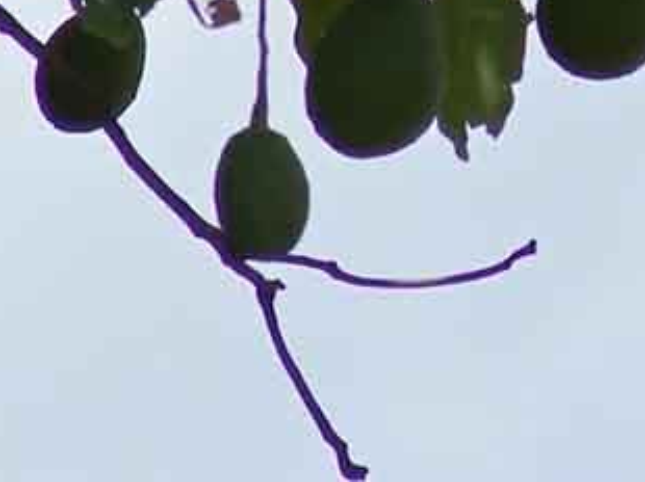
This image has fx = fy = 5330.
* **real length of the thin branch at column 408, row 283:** 17 centimeters
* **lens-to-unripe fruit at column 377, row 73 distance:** 304 centimeters
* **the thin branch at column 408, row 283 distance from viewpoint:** 330 centimeters
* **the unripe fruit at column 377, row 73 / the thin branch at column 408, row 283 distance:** 30 centimeters
